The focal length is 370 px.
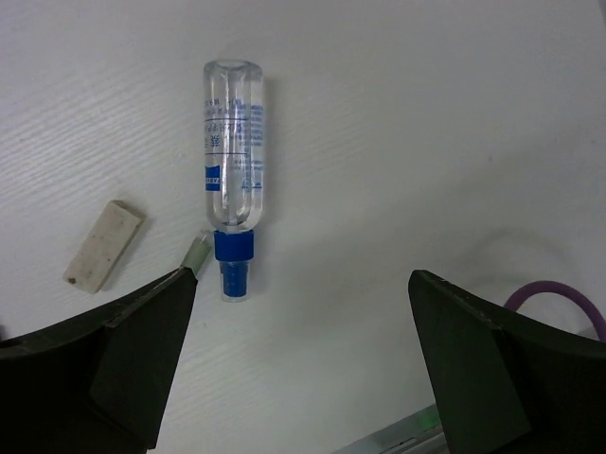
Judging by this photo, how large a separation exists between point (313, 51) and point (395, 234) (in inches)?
4.77

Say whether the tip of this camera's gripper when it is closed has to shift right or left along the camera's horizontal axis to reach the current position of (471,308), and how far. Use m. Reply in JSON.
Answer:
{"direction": "right", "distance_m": 0.045}

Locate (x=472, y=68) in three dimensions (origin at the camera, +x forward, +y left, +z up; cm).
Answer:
(22.9, -10.7, 9.7)

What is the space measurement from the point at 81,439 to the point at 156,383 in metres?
0.04

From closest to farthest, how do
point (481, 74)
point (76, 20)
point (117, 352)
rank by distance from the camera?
point (117, 352), point (76, 20), point (481, 74)

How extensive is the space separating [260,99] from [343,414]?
208mm

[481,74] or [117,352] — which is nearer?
[117,352]

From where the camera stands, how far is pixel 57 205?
21.4 centimetres

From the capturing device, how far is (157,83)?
21.2cm

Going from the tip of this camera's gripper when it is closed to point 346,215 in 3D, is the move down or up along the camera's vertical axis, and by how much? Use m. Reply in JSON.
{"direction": "up", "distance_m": 0.027}

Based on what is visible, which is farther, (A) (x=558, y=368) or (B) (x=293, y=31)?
(B) (x=293, y=31)

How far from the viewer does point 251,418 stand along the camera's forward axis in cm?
24.3

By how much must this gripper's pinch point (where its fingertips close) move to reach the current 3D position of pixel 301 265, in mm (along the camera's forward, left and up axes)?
(84, -1, -4)

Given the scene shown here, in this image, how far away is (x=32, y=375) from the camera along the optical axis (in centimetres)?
6.2

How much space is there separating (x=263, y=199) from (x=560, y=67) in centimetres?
20.5

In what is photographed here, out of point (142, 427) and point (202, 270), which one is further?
point (202, 270)

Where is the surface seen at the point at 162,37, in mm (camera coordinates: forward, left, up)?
(209, 78, 106)

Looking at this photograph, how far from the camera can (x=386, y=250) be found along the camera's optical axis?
237 mm

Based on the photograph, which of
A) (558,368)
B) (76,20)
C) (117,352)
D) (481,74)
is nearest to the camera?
(558,368)

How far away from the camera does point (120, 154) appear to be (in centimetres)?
21.4

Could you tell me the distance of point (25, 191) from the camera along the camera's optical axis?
0.694ft

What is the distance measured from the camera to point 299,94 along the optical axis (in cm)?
22.0

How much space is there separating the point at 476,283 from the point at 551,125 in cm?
11.3

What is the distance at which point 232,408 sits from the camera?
240 millimetres

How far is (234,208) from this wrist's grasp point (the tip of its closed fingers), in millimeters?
74

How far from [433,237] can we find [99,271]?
8.00 inches

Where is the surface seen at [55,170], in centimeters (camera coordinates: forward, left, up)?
(21.2, 14.0, 3.1)
